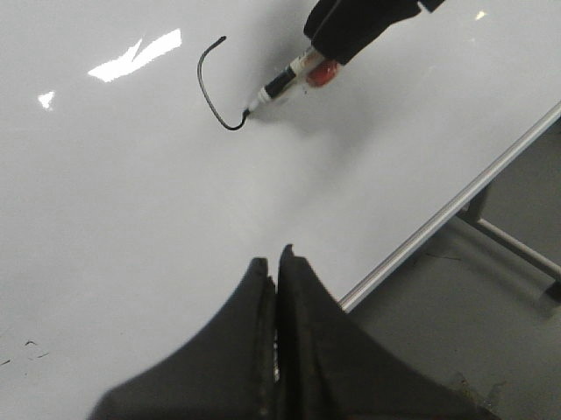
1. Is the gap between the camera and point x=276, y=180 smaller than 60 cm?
Yep
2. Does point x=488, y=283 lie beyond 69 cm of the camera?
Yep
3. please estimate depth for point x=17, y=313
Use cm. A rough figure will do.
29 cm
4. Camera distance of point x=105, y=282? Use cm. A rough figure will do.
32 cm
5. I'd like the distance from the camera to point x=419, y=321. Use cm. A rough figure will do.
120 cm
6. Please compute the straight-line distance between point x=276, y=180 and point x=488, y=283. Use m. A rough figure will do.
1.09 m
